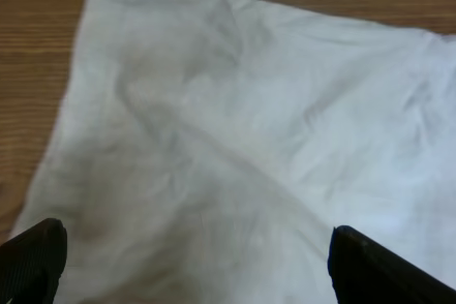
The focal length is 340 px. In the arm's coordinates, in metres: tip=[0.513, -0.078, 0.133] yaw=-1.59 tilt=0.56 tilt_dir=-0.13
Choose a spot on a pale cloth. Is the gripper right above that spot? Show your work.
Pale cloth: pixel (269, 122)
Spot straight below the gripper: (184, 188)
Error right in the picture ≈ 0.060 m
Error up in the picture ≈ 0.047 m
Picture right, in the arm's axes = (cos(yaw), sin(yaw)) = (cos(-1.59), sin(-1.59)) = (-0.019, -1.000)
Picture up, in the arm's axes = (-sin(yaw), cos(yaw)) = (1.000, -0.019)
Move = error right × picture right + error up × picture up = 0.060 × (-0.019, -1.000) + 0.047 × (1.000, -0.019) = (0.046, -0.061) m
New position = tip + move = (0.513, -0.078) + (0.046, -0.061) = (0.559, -0.139) m
Length of the move = √(0.046² + (-0.061)²) = 0.076 m
Lined up (within 0.02 m)? 0.076 ≥ 0.02, so no
